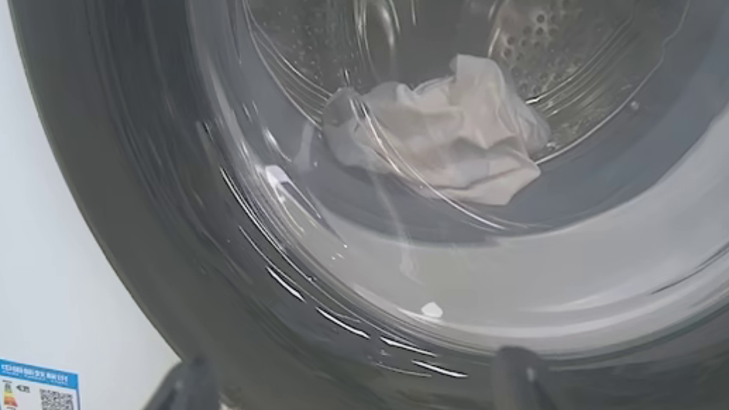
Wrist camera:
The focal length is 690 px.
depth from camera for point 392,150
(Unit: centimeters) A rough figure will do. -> 45 centimetres.
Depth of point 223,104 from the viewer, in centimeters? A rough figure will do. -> 39 centimetres.
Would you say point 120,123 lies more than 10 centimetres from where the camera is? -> Yes.
